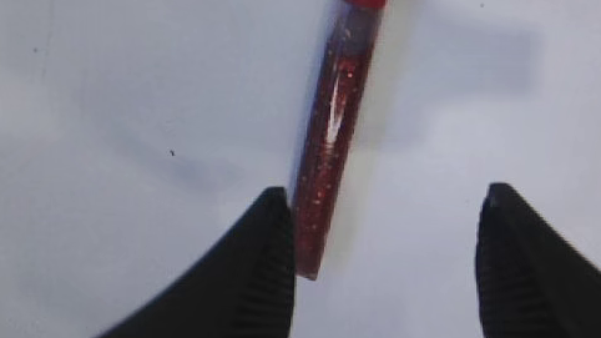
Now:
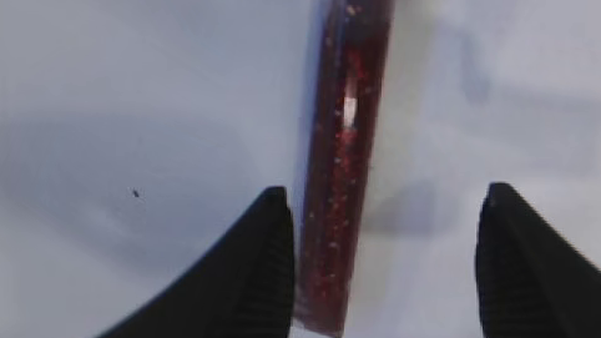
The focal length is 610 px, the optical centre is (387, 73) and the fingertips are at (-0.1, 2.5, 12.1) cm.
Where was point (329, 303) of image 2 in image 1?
[310, 249]
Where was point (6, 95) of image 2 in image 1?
[74, 54]
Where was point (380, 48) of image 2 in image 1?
[366, 61]
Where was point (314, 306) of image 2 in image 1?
[298, 250]
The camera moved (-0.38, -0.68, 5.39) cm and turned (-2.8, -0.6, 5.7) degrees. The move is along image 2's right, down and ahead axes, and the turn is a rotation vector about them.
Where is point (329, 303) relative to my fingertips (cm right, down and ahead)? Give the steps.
Same point in image 1: (310, 249)
Lens distortion: small
Without the rotation = (310, 249) rotated by (2.8, 0.6, -5.7) degrees = (334, 223)
Disparity in y = 223 − 303 = -80 px
Pixels from centre = 223 − 73 = 150 px
Depth = (focal length × move down − pixels from centre × move ahead) ÷ disparity = (610 × (-0.68) − 150 × 5.39) ÷ (-80) = (-414.8 − 808.5) ÷ (-80) = -1223.3 ÷ (-80) = 15.3 cm
Right of the camera = (x − centre x) × depth ÷ focal length = (329 − 387) × 15.3 ÷ 610 = -1.5 cm
Down from the camera = (y − centre y) × depth ÷ focal length = (303 − 73) × 15.3 ÷ 610 = 5.8 cm
From the fingertips = (right, down, depth) − fingertips = (-1.5, 5.8, 15.3) − (-0.1, 2.5, 12.1) = (-1.4, 3.3, 3.2) cm
Would the fingertips close on that exact spot? no
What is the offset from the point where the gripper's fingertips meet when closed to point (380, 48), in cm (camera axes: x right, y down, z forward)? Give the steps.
Same point in image 1: (366, 61)
Lens distortion: small
Without the rotation = (366, 61) rotated by (2.8, 0.6, -5.7) degrees = (370, 33)
Disparity in y = 33 − 48 = -15 px
Pixels from centre = 33 − 73 = -40 px
Depth = (focal length × move down − pixels from centre × move ahead) ÷ disparity = (610 × (-0.68) − (-40) × 5.39) ÷ (-15) = (-414.8 − (-215.6)) ÷ (-15) = -199.2 ÷ (-15) = 13.3 cm
Right of the camera = (x − centre x) × depth ÷ focal length = (380 − 387) × 13.3 ÷ 610 = -0.2 cm
Down from the camera = (y − centre y) × depth ÷ focal length = (48 − 73) × 13.3 ÷ 610 = -0.5 cm
From the fingertips = (right, down, depth) − fingertips = (-0.2, -0.5, 13.3) − (-0.1, 2.5, 12.1) = (-0.1, -3.0, 1.2) cm
Would the fingertips close on that exact spot? no
